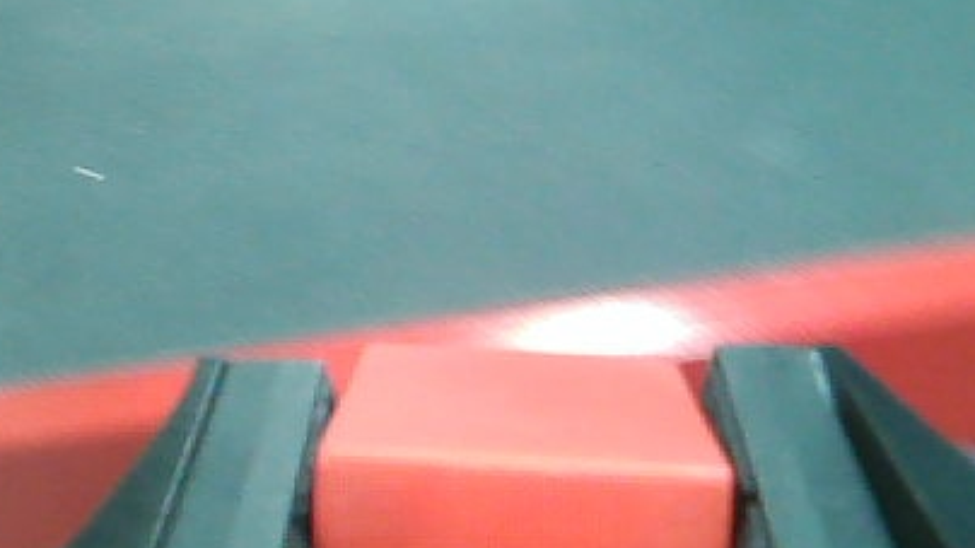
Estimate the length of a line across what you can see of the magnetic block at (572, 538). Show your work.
Physical span ≈ 3.2 cm
Edges: (314, 535), (729, 540)
Span in the image = √((729 − 314)² + (540 − 535)²) = 415 px
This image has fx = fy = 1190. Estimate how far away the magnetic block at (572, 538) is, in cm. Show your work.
Distance = focal length × physical span / span in the image = 1190 × 3.2 / 415 = 9.2 cm
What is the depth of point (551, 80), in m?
0.73
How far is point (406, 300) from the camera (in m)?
0.55
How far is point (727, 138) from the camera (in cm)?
66.1
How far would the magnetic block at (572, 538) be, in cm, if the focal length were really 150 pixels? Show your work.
Distance = focal length × physical span / span in the image = 150 × 3.2 / 415 = 1.2 cm
